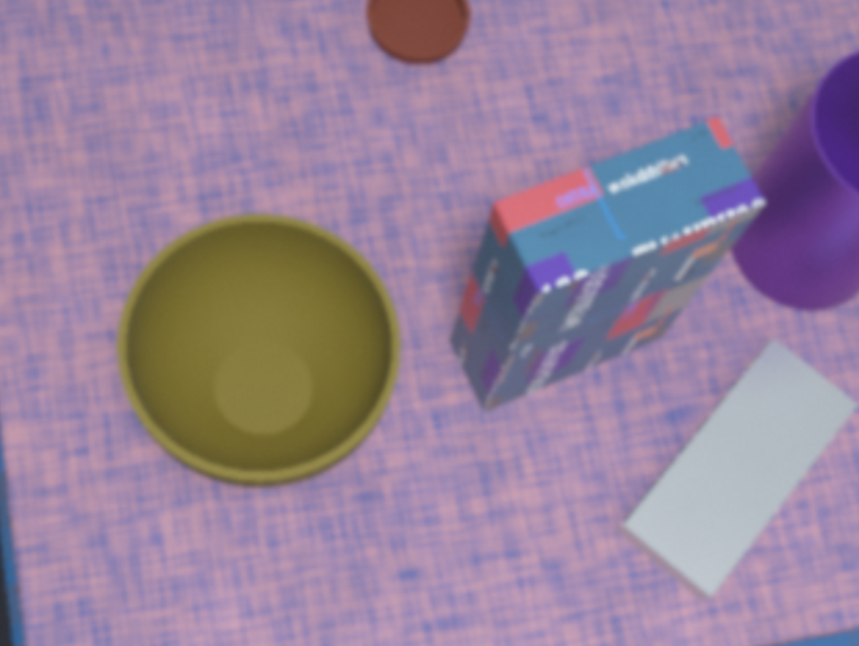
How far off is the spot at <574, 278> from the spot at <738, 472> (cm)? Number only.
23.5
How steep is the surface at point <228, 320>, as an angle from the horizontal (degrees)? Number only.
42
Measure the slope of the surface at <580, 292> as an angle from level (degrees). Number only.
90
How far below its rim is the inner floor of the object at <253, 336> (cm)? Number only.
8.2
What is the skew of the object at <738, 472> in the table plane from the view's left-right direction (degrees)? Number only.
50
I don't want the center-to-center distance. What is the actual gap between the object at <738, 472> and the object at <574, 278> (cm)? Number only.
5.4
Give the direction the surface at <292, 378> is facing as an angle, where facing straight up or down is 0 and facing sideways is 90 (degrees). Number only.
1
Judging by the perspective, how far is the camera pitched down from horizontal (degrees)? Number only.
69
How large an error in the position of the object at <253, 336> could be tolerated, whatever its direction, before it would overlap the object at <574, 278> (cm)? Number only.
4.2
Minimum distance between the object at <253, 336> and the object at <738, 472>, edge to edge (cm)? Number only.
16.2
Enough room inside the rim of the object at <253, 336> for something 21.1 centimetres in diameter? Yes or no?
no
